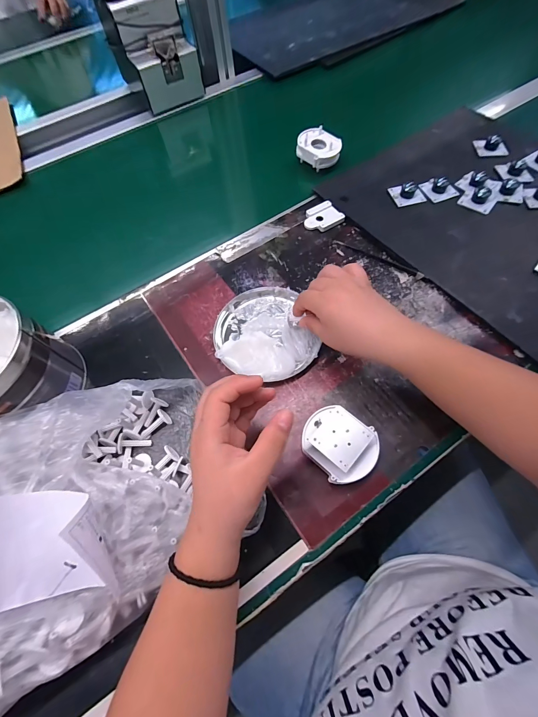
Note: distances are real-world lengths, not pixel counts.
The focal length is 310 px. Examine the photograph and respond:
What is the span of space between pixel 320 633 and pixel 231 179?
1001mm

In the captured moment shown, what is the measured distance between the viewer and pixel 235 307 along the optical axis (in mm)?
398

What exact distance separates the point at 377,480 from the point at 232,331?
233mm

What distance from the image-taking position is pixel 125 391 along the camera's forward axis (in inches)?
11.58

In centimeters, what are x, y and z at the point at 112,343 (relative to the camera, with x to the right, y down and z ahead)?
(-20.1, -2.0, 39.1)

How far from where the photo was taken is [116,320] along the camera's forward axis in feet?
1.319

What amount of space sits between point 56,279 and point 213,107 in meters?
0.540

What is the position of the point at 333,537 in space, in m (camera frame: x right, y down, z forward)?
(0.060, 0.166, 0.283)

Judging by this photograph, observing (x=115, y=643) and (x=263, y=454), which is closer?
(x=263, y=454)

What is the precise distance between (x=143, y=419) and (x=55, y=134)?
29.84 inches

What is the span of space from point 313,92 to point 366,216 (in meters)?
0.430

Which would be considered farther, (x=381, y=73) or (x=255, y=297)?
(x=381, y=73)

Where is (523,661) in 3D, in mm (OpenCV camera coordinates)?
(157, 187, 189)

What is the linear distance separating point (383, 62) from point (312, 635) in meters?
1.053

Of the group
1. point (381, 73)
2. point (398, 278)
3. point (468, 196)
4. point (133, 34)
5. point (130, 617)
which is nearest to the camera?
point (130, 617)

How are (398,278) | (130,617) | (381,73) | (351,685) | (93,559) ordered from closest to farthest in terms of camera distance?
(93,559)
(351,685)
(130,617)
(398,278)
(381,73)

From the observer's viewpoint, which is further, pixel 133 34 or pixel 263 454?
pixel 133 34

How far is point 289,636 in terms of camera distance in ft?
1.226

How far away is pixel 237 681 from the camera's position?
378 mm

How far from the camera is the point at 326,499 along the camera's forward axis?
297 millimetres

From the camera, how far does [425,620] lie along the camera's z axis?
25.4 cm

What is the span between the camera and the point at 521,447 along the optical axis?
0.254 meters

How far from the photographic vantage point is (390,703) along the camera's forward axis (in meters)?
0.208
